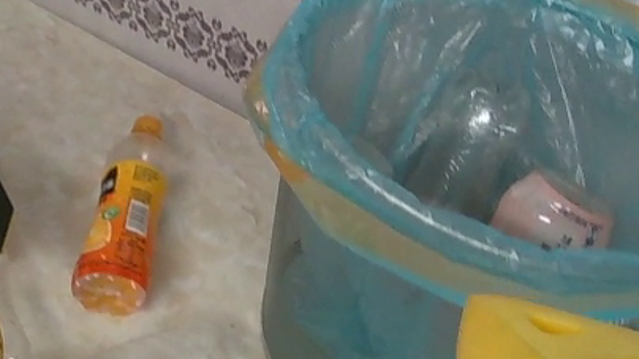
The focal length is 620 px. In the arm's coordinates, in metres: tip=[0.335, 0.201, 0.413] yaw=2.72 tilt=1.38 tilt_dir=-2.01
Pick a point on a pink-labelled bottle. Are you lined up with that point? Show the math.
Pink-labelled bottle: at (554, 212)
Where the gripper would land if lowered vertically: below the picture
Error right in the picture ≈ 0.242 m
Error up in the picture ≈ 0.228 m
Picture right, in the arm's axes = (cos(yaw), sin(yaw)) = (cos(2.72), sin(2.72)) = (-0.912, 0.409)
Picture up, in the arm's axes = (-sin(yaw), cos(yaw)) = (-0.409, -0.912)
Move = error right × picture right + error up × picture up = 0.242 × (-0.912, 0.409) + 0.228 × (-0.409, -0.912) = (-0.314, -0.109) m
New position = tip + move = (0.335, 0.201) + (-0.314, -0.109) = (0.021, 0.092) m
Length of the move = √((-0.314)² + (-0.109)²) = 0.332 m
Lined up (within 0.02 m)? 0.332 ≥ 0.02, so no
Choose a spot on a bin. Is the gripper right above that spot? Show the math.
Bin: at (356, 337)
Where the gripper would land if lowered vertically: below the picture
Error right in the picture ≈ 0.107 m
Error up in the picture ≈ 0.161 m
Picture right, in the arm's axes = (cos(yaw), sin(yaw)) = (cos(2.72), sin(2.72)) = (-0.912, 0.409)
Picture up, in the arm's axes = (-sin(yaw), cos(yaw)) = (-0.409, -0.912)
Move = error right × picture right + error up × picture up = 0.107 × (-0.912, 0.409) + 0.161 × (-0.409, -0.912) = (-0.163, -0.103) m
New position = tip + move = (0.335, 0.201) + (-0.163, -0.103) = (0.172, 0.098) m
Length of the move = √((-0.163)² + (-0.103)²) = 0.193 m
Lined up (within 0.02 m)? 0.193 ≥ 0.02, so no
